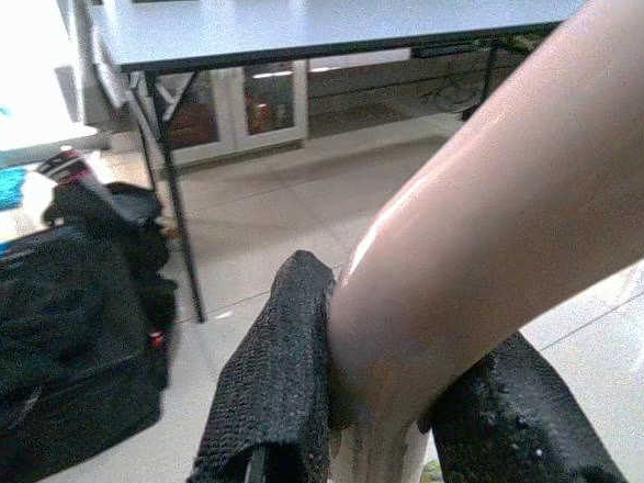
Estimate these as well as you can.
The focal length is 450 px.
Q: Distance from camera to point (x=34, y=401): does it exceed 1000 mm? Reply YES or NO.
A: NO
Q: Distance from camera to point (x=361, y=248): does it exceed 100 mm? Reply YES or NO.
A: NO
Q: Distance from camera to point (x=405, y=448): does it exceed 32 mm? Reply YES or NO.
A: YES
Q: Distance from camera to point (x=135, y=389): does it exceed 1600 mm? Reply YES or NO.
A: NO
Q: Distance from camera to point (x=101, y=291): does it exceed 2000 mm? Reply YES or NO.
A: NO
Q: Distance from camera to point (x=642, y=60): does it exceed 40 mm? Reply YES or NO.
A: YES
Q: What depth does the camera see point (x=133, y=360) at? Reply in plain English.
A: The estimated depth of point (x=133, y=360) from the camera is 884 mm.
Q: Straight-line distance, point (x=135, y=389) to point (x=101, y=291)? Reply in plain English.
A: The actual distance between point (x=135, y=389) and point (x=101, y=291) is close to 224 mm.
